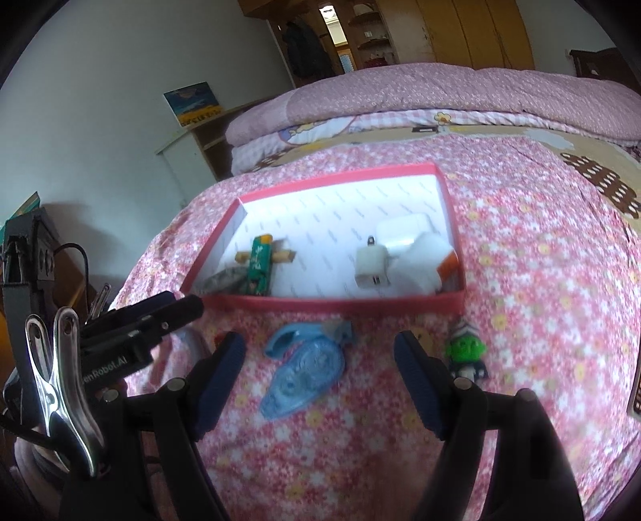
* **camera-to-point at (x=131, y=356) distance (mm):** 95
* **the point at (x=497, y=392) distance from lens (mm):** 119
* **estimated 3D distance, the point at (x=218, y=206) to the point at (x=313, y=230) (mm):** 332
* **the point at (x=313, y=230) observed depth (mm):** 280
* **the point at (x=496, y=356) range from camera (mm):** 134
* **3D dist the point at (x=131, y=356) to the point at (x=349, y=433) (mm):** 143
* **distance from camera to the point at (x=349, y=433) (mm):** 140
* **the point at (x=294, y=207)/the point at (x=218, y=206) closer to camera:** point at (x=294, y=207)
